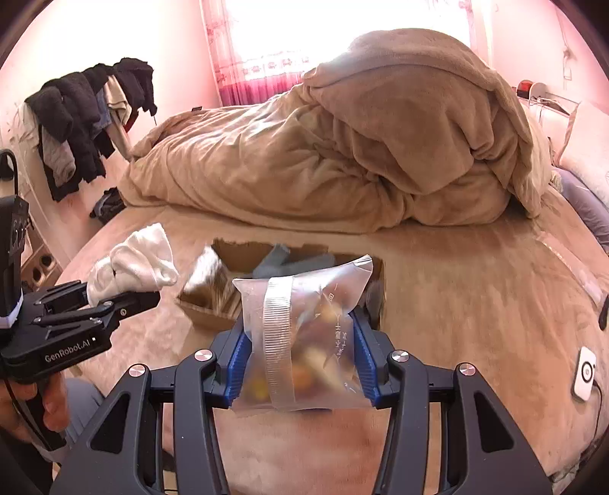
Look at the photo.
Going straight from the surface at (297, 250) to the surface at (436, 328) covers 0.220 metres.
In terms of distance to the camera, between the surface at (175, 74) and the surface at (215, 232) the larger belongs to the surface at (175, 74).
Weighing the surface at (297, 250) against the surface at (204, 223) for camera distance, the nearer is the surface at (297, 250).
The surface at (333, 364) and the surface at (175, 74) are 2.817 metres apart.
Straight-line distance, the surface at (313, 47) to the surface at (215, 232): 2.526 metres.
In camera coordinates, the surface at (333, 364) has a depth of 0.094 metres.
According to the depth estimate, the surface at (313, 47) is 1.819 metres from the camera.
